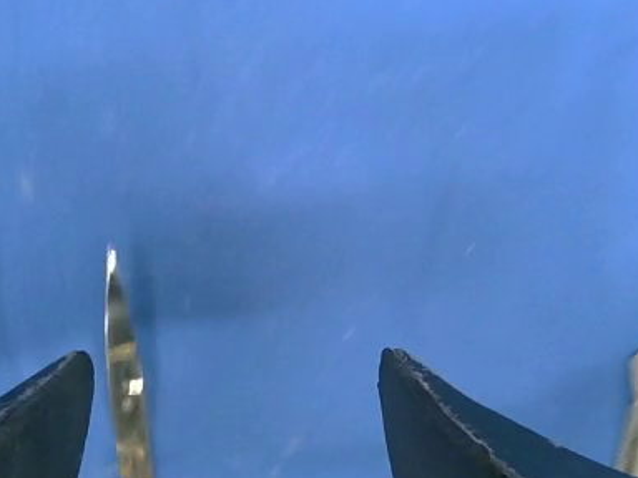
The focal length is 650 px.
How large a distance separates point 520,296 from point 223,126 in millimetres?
124

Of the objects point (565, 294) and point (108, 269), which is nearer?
point (108, 269)

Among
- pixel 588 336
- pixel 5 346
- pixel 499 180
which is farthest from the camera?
pixel 588 336

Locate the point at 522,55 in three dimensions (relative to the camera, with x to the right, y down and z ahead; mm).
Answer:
(66, -60, 218)

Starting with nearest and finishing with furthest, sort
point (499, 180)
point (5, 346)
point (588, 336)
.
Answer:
point (5, 346) < point (499, 180) < point (588, 336)

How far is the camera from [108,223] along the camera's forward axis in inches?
7.48

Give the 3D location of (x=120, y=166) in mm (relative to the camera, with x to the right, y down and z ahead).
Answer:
(-59, -21, 188)

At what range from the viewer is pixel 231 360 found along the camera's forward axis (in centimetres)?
21.1

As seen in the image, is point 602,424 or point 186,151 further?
point 602,424

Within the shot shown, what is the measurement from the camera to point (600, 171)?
0.24 meters

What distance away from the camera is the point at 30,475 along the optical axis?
0.340 ft

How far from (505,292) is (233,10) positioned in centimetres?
13.5

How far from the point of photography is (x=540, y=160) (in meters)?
0.23

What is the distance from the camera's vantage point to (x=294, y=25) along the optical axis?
0.19m

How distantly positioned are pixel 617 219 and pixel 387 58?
0.11 metres

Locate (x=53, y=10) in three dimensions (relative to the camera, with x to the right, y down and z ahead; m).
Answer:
(-0.073, -0.063, 0.173)

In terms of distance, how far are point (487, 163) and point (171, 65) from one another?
0.357 ft

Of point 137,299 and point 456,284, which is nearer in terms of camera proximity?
point 137,299

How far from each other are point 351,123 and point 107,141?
0.07 m

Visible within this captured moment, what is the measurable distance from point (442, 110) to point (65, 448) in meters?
0.15

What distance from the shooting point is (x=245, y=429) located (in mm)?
218

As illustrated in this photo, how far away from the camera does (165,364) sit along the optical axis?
0.20 meters

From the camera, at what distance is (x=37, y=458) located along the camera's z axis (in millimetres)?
106
